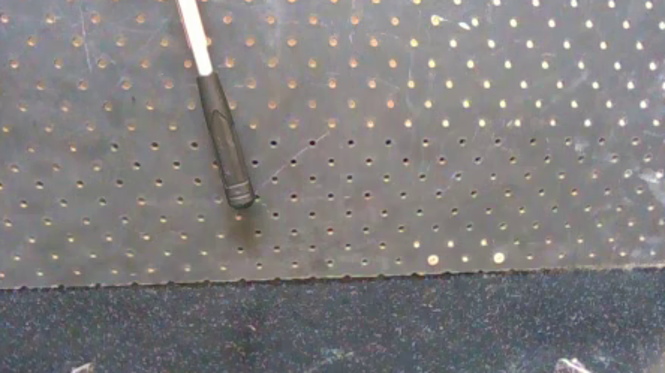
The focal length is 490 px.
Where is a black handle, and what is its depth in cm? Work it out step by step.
Location: (240, 192)
Edges: (207, 76), (244, 207)
Size in pixels = sqrt((244 - 207)^2 + (207 - 76)^2) = 136 px
Actual size ≈ 8.4 cm
Distance = focal length * actual size / size in pixels = 490 * 8.4 / 136 = 30.3 cm
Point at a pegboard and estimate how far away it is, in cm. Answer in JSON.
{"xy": [512, 104], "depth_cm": 32.5}
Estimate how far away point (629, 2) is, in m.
0.305
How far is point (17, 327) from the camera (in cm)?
31.7
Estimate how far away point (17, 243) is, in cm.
33.4
